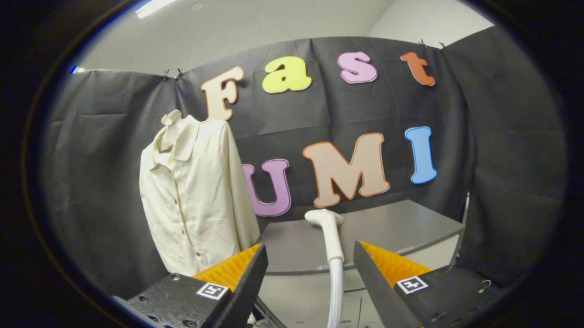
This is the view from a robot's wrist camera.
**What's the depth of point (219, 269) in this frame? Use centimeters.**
Approximately 9.2 cm.

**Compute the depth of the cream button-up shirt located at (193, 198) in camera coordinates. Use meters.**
Approximately 0.396 m.

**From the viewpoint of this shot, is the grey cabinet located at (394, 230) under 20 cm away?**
Nope.

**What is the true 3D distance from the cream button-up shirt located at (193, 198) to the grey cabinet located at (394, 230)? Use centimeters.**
Approximately 54.0 cm.

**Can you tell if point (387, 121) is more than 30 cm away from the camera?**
Yep.

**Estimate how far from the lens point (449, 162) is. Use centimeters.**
Approximately 57.1 cm.

